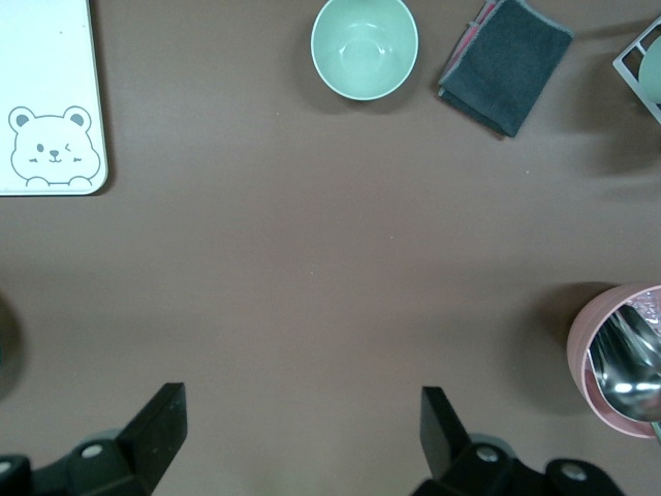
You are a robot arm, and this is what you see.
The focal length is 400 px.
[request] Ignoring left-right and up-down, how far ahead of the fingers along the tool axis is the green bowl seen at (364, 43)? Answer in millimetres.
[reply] about 345 millimetres
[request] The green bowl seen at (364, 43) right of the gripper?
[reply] yes
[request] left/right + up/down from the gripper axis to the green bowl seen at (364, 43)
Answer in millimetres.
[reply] 51 millimetres right, 268 millimetres up
